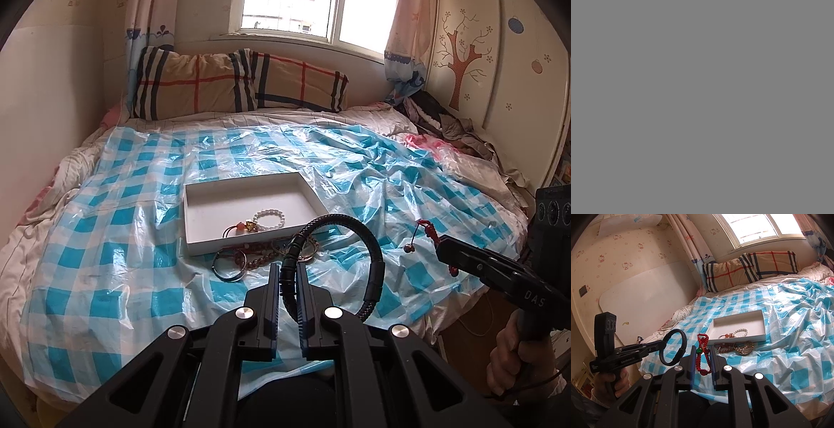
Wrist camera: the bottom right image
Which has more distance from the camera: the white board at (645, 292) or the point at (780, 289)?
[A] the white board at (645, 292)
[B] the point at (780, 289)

A

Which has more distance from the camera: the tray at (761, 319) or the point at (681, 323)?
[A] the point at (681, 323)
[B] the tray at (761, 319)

A

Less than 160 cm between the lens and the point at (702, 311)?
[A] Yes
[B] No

A

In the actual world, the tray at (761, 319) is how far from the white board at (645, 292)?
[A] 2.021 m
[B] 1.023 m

B

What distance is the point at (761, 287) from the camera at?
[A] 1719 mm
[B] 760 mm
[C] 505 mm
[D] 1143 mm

B

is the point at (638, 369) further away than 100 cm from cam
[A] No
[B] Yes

A

